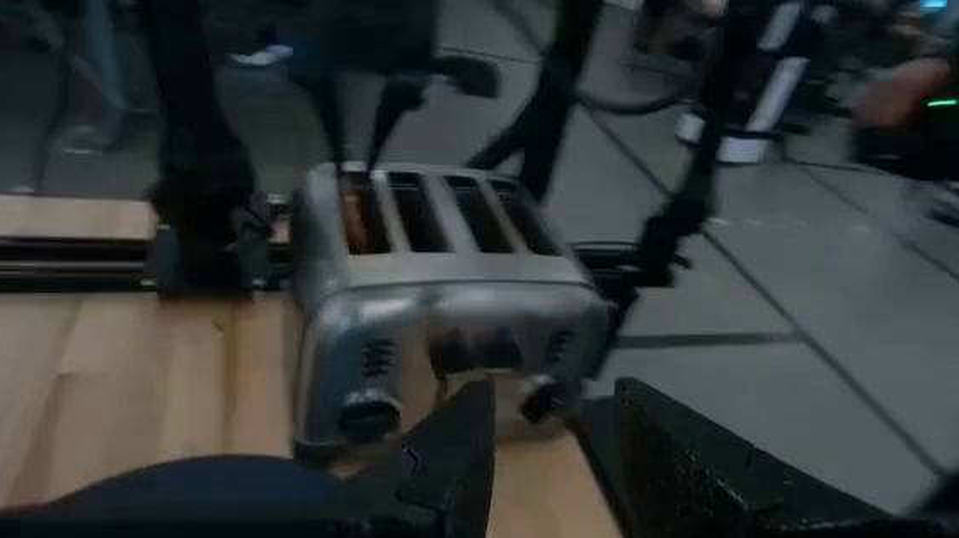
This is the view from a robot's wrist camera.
How far should I advance the hand so its fingertips are level with the toaster at (443, 291)?
Roughly 30.9 centimeters.

Would the tool's pointing direction hit within 4 centimeters of the toaster at (443, 291)? (yes/no)
No.

